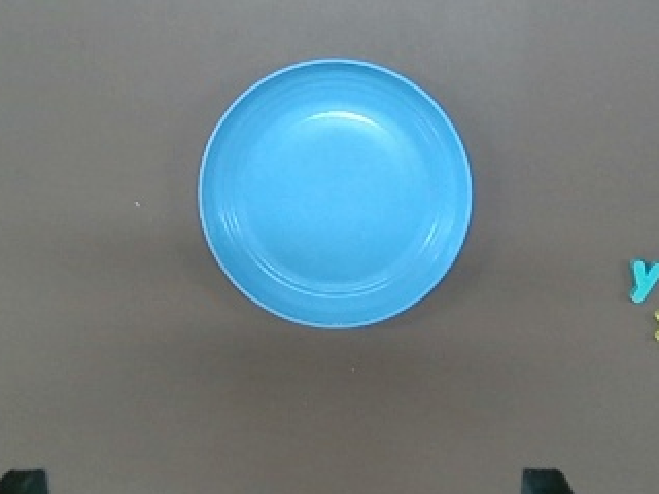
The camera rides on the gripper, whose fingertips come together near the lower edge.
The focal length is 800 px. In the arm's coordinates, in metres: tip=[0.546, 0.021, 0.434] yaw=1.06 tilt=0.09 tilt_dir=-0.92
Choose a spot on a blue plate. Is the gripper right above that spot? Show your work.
Blue plate: at (334, 175)
Where the gripper would land: (344, 172)
Offset right in the picture: about -0.007 m
Offset up in the picture: about -0.003 m
Picture right, in the arm's axes = (cos(yaw), sin(yaw)) = (cos(1.06), sin(1.06)) = (0.489, 0.872)
Picture up, in the arm's axes = (-sin(yaw), cos(yaw)) = (-0.872, 0.489)
Move = offset right * picture right + offset up * picture up = -0.007 * (0.489, 0.872) + (-0.003) * (-0.872, 0.489) = (-0.001, -0.008) m
New position = tip + move = (0.546, 0.021) + (-0.001, -0.008) = (0.545, 0.013) m
Distance to move = sqrt((-0.001)^2 + (-0.008)^2) = 0.008 m
Lined up (within 0.02 m)? 0.008 < 0.02, so yes
